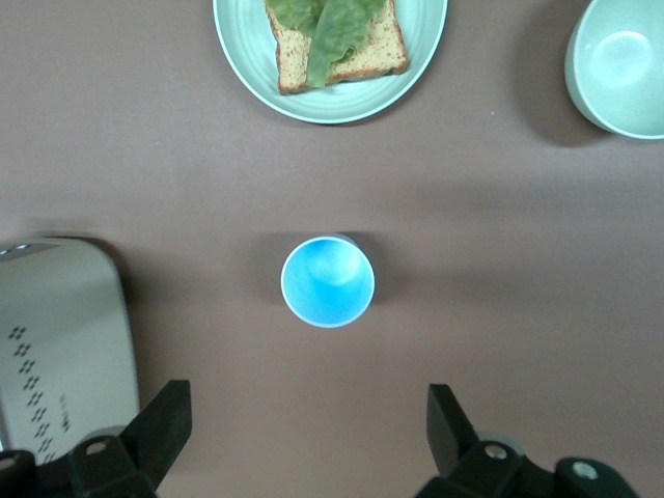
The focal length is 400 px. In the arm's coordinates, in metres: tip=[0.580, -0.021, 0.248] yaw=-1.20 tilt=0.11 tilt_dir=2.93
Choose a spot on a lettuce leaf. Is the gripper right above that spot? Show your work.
Lettuce leaf: pixel (340, 39)
Where the gripper would land: (339, 270)
Error right in the picture ≈ 0.007 m
Error up in the picture ≈ 0.204 m
Picture right, in the arm's axes = (cos(yaw), sin(yaw)) = (cos(-1.20), sin(-1.20)) = (0.362, -0.932)
Picture up, in the arm's axes = (-sin(yaw), cos(yaw)) = (0.932, 0.362)
Move = error right * picture right + error up * picture up = 0.007 * (0.362, -0.932) + 0.204 * (0.932, 0.362) = (0.193, 0.067) m
Target = tip + move = (0.580, -0.021) + (0.193, 0.067) = (0.773, 0.046) m
Distance to move = sqrt(0.193^2 + 0.067^2) = 0.204 m
Lined up (within 0.02 m)? 0.204 >= 0.02, so no
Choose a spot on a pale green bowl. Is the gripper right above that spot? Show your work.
Pale green bowl: pixel (619, 64)
Where the gripper would land: (339, 270)
Error right in the picture ≈ 0.251 m
Error up in the picture ≈ 0.186 m
Picture right, in the arm's axes = (cos(yaw), sin(yaw)) = (cos(-1.20), sin(-1.20)) = (0.362, -0.932)
Picture up, in the arm's axes = (-sin(yaw), cos(yaw)) = (0.932, 0.362)
Move = error right * picture right + error up * picture up = 0.251 * (0.362, -0.932) + 0.186 * (0.932, 0.362) = (0.264, -0.167) m
Target = tip + move = (0.580, -0.021) + (0.264, -0.167) = (0.844, -0.188) m
Distance to move = sqrt(0.264^2 + (-0.167)^2) = 0.312 m
Lined up (within 0.02 m)? 0.312 >= 0.02, so no
